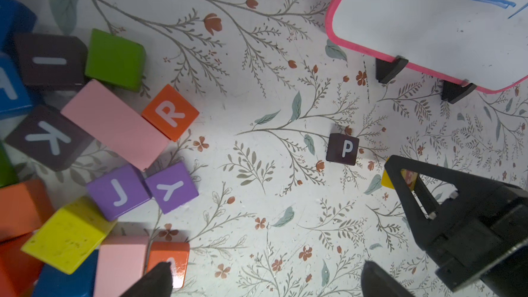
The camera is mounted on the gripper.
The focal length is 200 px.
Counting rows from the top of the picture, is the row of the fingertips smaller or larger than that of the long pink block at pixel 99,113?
larger
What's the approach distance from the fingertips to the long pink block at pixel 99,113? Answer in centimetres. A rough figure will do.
7
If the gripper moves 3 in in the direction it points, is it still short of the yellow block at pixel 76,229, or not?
no
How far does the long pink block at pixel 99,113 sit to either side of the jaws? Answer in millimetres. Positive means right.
-117
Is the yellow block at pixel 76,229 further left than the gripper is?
yes
